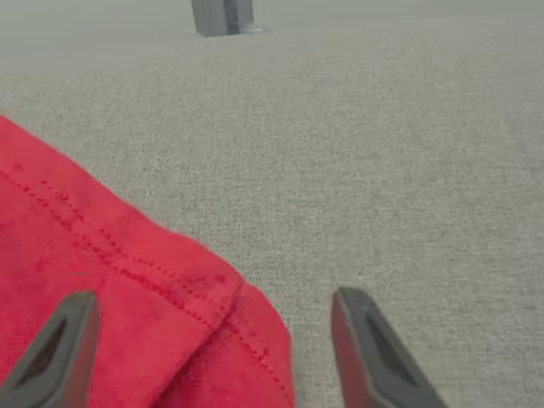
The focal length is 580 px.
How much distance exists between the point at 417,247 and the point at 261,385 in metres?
0.09

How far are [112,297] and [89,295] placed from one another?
4.1cm

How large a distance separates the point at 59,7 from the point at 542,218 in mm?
603

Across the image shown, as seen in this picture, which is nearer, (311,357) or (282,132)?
(311,357)

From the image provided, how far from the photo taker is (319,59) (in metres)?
0.33

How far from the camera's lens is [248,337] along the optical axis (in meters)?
0.14

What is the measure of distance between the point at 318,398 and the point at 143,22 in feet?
1.95

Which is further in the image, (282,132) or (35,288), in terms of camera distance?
(282,132)

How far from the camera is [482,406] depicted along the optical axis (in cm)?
16.2

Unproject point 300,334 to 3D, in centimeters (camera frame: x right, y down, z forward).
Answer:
(0.9, 4.1, 18.0)

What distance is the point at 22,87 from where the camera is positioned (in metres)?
0.33

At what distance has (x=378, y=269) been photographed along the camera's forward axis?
0.20m

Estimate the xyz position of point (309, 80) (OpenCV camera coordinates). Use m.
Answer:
(0.019, -0.064, 0.311)

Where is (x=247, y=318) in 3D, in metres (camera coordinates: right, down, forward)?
(-0.006, 0.030, 0.147)

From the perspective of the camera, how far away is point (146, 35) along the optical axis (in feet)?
2.22

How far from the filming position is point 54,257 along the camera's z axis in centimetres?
13.6

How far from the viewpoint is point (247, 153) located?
25.7 cm

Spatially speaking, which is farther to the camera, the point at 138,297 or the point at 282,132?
the point at 282,132

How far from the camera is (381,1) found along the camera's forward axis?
66.3cm

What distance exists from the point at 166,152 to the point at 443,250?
128mm

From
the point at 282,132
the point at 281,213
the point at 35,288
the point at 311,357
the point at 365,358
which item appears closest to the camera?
the point at 365,358

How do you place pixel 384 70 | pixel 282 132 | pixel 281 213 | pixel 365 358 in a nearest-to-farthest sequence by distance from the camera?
pixel 365 358, pixel 281 213, pixel 282 132, pixel 384 70
